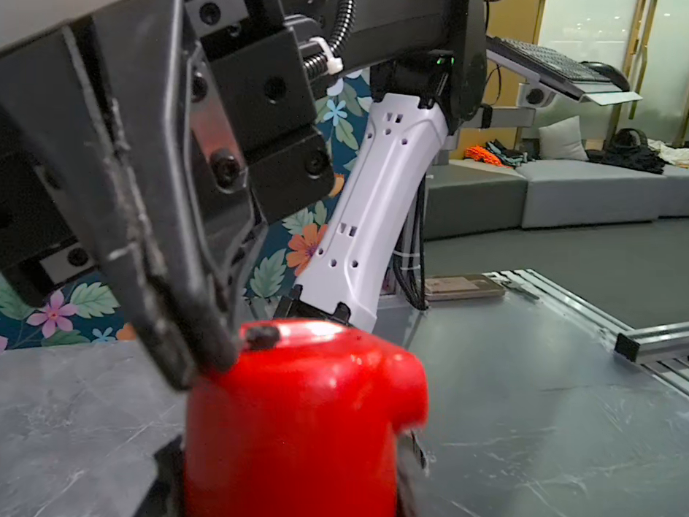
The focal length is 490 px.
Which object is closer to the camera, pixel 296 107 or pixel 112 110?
pixel 112 110

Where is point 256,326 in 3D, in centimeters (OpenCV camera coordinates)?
(-1.5, 1.0, 8.4)

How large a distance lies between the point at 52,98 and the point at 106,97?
0.011m

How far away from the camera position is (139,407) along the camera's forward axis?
1.776ft

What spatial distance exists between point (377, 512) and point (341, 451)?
0.012 m

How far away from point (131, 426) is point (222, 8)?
0.489 meters

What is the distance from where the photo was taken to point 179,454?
0.091m

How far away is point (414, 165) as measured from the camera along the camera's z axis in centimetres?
41.5

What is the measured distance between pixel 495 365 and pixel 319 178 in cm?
60.8

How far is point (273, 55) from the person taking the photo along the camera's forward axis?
0.138 meters

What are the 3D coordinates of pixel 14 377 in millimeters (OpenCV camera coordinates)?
(-386, 129, 556)

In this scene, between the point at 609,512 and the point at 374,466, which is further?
the point at 609,512

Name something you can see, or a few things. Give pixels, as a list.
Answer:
- red flashlight [290, 476]

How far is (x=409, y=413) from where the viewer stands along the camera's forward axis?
8.7cm

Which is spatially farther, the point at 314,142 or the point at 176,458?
the point at 314,142

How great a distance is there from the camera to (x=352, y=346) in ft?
0.272

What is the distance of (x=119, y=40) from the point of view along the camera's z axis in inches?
4.02

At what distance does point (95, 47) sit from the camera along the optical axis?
0.333 feet
